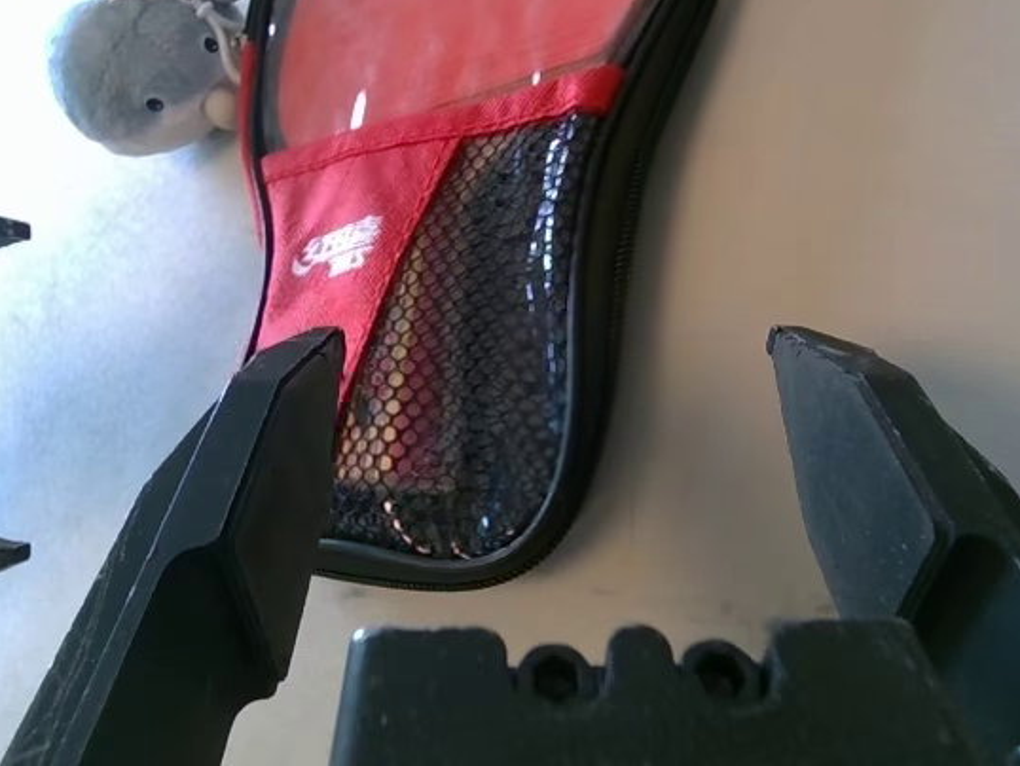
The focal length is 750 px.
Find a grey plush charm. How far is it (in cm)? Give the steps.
Position in the image: (143, 55)
Edge pixels: (53, 88), (240, 38)
Span in pixels = √((240 − 53)² + (88 − 38)²) = 194 px
Real span ≈ 7.2 cm
Distance = focal length × real span / span in pixels = 750 × 7.2 / 194 = 27.8 cm
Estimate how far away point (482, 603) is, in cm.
17.2
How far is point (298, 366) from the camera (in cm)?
10.6
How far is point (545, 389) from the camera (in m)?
0.16
